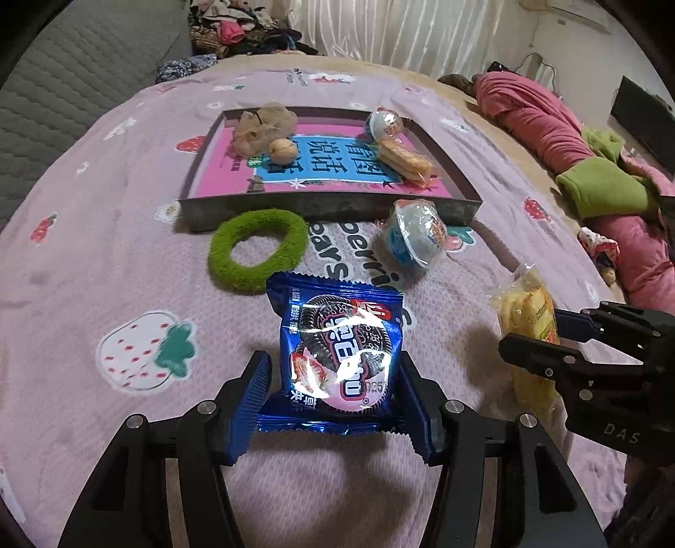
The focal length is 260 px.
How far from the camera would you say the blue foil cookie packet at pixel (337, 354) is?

10.2cm

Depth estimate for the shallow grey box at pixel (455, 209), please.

24.4cm

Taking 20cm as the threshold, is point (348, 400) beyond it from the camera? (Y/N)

N

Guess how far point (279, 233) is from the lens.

21.3cm

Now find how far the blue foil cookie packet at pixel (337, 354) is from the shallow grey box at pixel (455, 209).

22.0cm

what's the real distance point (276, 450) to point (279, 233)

16.5cm

